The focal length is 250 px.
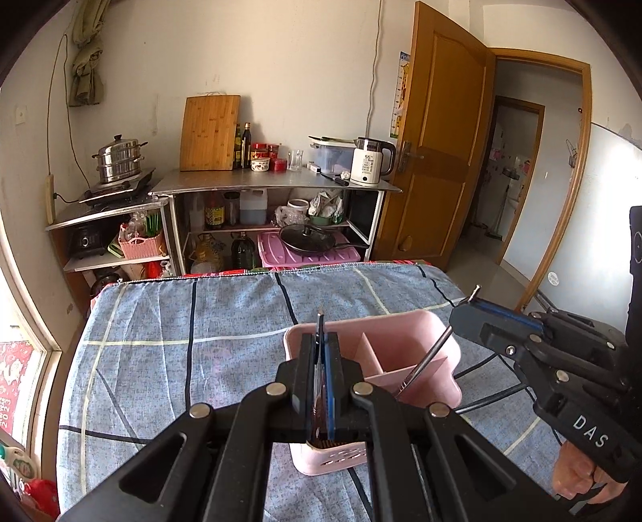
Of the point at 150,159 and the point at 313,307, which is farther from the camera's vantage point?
the point at 150,159

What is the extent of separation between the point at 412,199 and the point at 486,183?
233.5cm

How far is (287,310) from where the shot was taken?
0.396m

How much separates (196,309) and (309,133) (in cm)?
129.2

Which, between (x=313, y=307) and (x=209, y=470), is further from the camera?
(x=313, y=307)

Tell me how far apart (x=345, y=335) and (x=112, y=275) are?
141.8 centimetres

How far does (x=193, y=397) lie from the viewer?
244 mm

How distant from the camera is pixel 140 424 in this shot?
7.63 inches

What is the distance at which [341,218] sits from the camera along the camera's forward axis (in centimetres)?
151.5

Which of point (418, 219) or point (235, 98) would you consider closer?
point (235, 98)

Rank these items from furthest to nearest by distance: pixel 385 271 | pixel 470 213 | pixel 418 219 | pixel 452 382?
pixel 470 213 > pixel 418 219 > pixel 385 271 > pixel 452 382

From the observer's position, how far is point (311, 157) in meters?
1.376

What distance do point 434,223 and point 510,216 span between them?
2.589 metres

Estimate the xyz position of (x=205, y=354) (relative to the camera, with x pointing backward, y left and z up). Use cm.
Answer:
(-30.1, 15.2, -10.6)

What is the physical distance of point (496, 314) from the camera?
9.7 centimetres

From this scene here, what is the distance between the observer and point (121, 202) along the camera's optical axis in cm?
78.2

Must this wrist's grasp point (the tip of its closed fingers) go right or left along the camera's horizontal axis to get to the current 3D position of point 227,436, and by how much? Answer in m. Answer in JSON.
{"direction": "left", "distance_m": 0.027}

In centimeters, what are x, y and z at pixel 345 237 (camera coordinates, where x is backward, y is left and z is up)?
(-149.9, -17.2, 24.0)

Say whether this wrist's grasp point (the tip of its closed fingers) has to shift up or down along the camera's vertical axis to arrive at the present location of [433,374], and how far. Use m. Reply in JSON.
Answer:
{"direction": "down", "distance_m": 0.060}

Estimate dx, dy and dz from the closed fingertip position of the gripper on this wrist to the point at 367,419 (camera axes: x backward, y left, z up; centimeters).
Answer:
(6.2, -1.6, -1.1)

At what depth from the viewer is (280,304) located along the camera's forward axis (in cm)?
40.1

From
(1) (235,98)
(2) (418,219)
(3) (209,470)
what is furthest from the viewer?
(2) (418,219)

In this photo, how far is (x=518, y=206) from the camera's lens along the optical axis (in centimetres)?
195.7

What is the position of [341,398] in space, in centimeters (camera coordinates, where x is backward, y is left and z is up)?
(-7.4, -0.8, -4.0)

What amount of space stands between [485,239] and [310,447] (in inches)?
148.07

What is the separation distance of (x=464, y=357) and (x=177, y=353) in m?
0.440

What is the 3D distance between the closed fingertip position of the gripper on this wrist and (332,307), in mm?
290
